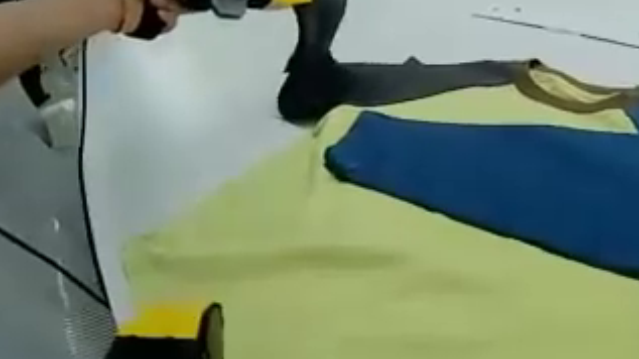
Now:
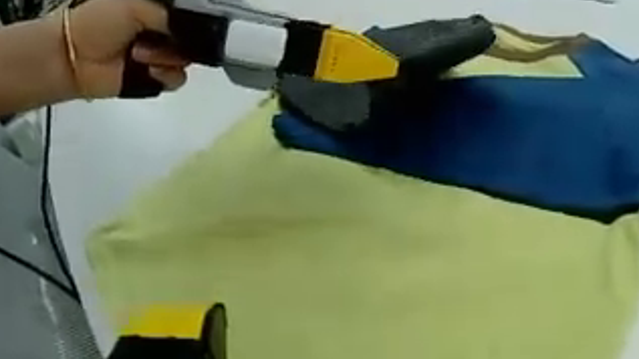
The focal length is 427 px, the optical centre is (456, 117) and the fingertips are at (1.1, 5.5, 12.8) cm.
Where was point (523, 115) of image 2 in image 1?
[576, 169]
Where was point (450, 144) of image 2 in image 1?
[502, 192]
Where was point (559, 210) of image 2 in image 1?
[609, 269]
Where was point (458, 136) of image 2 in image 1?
[510, 184]
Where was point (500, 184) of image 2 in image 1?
[552, 238]
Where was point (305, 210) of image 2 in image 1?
[352, 244]
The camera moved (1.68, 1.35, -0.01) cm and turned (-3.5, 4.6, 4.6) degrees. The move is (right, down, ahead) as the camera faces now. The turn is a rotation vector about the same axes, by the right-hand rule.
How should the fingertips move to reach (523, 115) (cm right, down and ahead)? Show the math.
Same point in image 1: (576, 169)
Lens distortion: too large to triangulate
Depth ≈ 30.9 cm
Right of the camera = (x - centre x) * depth / focal length = (523 - 456) * 30.9 / 427 = 4.8 cm
Down from the camera = (y - centre y) * depth / focal length = (115 - 117) * 30.9 / 427 = -0.1 cm
Offset = (right, down, depth) - fingertips = (4.8, -0.1, 30.9) - (1.1, 5.5, 12.8) = (3.7, -5.6, 18.1) cm
Is that point where the fingertips would close? no
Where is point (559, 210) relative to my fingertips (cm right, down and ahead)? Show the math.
Same point in image 1: (609, 269)
Lens distortion: too large to triangulate
Depth ≈ 23.8 cm
Right of the camera ≈ 6.0 cm
Down from the camera ≈ 5.4 cm
Offset = (right, down, depth) - fingertips = (6.0, 5.4, 23.8) - (1.1, 5.5, 12.8) = (4.9, -0.1, 11.0) cm
Is that point where the fingertips would close? no
